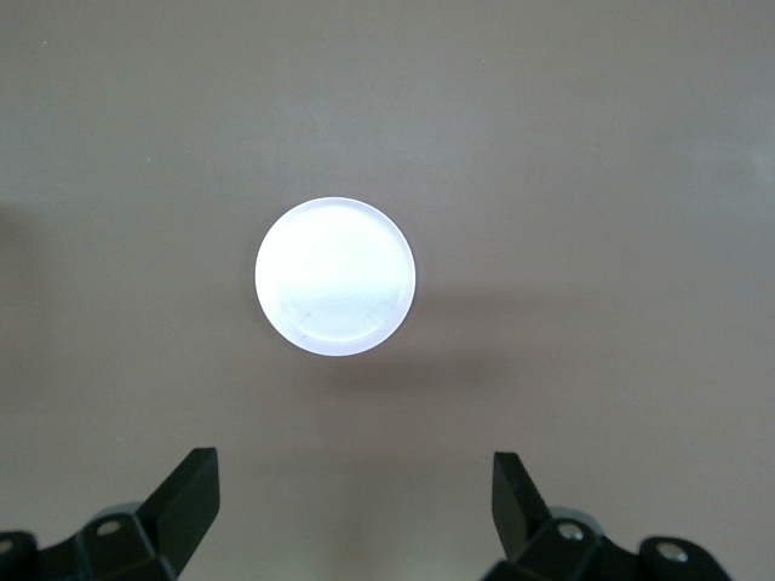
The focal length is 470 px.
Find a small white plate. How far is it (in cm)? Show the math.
Pixel: (336, 276)
Edges: (254, 277), (415, 277)
Span in the image = 415 - 254 = 161 px
True span ~ 18.6 cm
Depth = focal length * true span / span in the image = 470 * 18.6 / 161 = 54.3 cm
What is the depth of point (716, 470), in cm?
60.2
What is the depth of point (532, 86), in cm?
52.7
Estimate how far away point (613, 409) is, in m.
0.588
